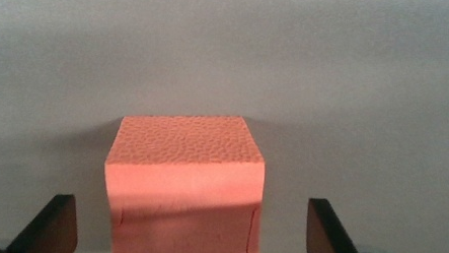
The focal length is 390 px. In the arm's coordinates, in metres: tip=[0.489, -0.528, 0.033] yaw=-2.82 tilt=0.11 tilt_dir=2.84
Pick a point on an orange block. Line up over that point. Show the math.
Orange block: pixel (185, 174)
Where the gripper would land: (192, 220)
Gap right in the image ~ -0.002 m
Gap up in the image ~ 0.029 m
Image right, in the arm's axes = (cos(yaw), sin(yaw)) = (cos(-2.82), sin(-2.82)) = (-0.949, -0.316)
Image up, in the arm's axes = (-sin(yaw), cos(yaw)) = (0.316, -0.949)
Move = gap right * image right + gap up * image up = -0.002 * (-0.949, -0.316) + 0.029 * (0.316, -0.949) = (0.011, -0.027) m
New position = tip + move = (0.489, -0.528) + (0.011, -0.027) = (0.500, -0.555) m
Length of the move = sqrt(0.011**2 + (-0.027)**2) = 0.029 m
Lined up before moving (within 0.02 m)? 0.029 >= 0.02, so no
